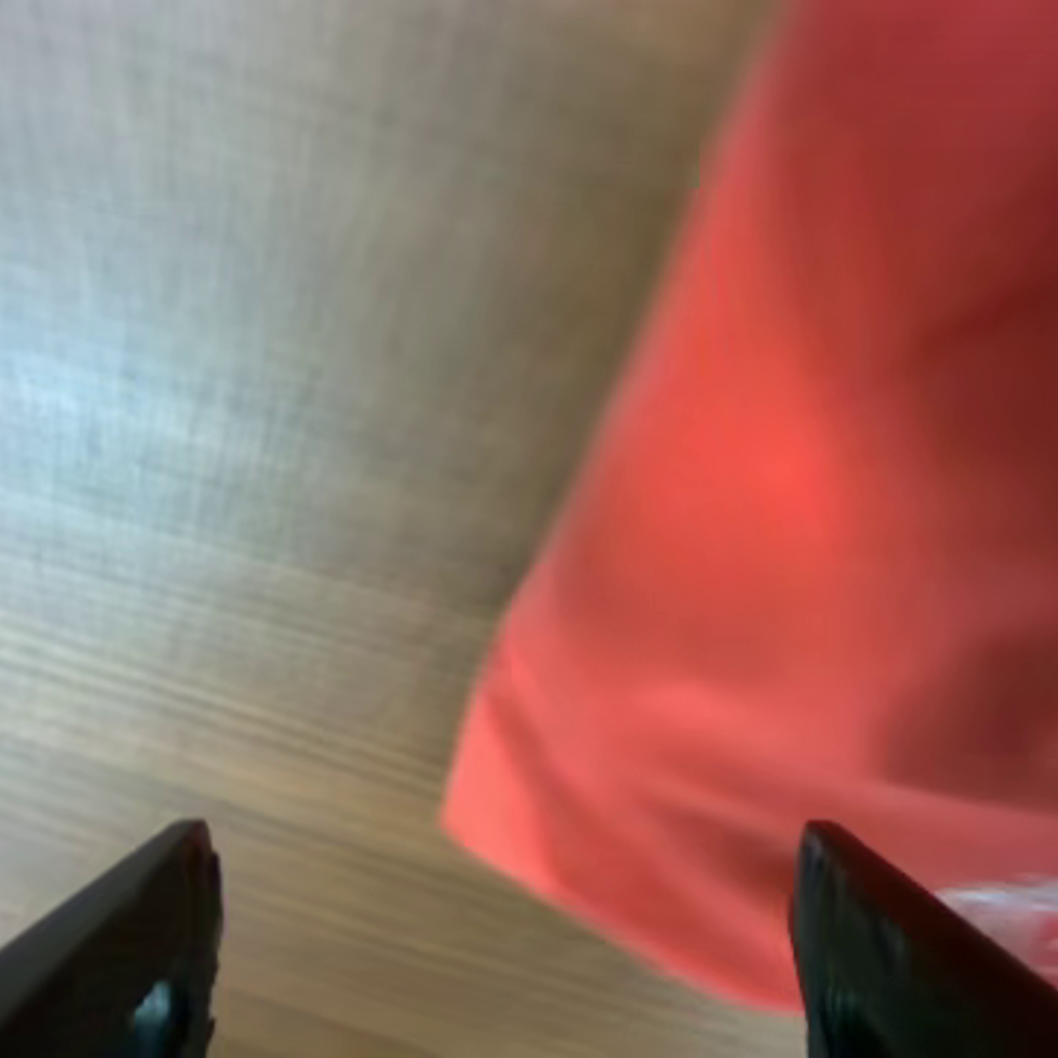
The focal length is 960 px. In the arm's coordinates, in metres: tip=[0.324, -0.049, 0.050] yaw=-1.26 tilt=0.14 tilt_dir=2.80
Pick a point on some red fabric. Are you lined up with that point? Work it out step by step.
Red fabric: at (985, 592)
Where the gripper would land: (544, 534)
Error right in the image ~ 0.066 m
Error up in the image ~ -0.003 m
Image right, in the arm's axes = (cos(yaw), sin(yaw)) = (cos(-1.26), sin(-1.26)) = (0.306, -0.952)
Image up, in the arm's axes = (-sin(yaw), cos(yaw)) = (0.952, 0.306)
Move = error right * image right + error up * image up = 0.066 * (0.306, -0.952) + (-0.003) * (0.952, 0.306) = (0.017, -0.064) m
New position = tip + move = (0.324, -0.049) + (0.017, -0.064) = (0.341, -0.113) m
Distance to move = sqrt(0.017**2 + (-0.064)**2) = 0.066 m
Lined up (within 0.02 m)? 0.066 >= 0.02, so no
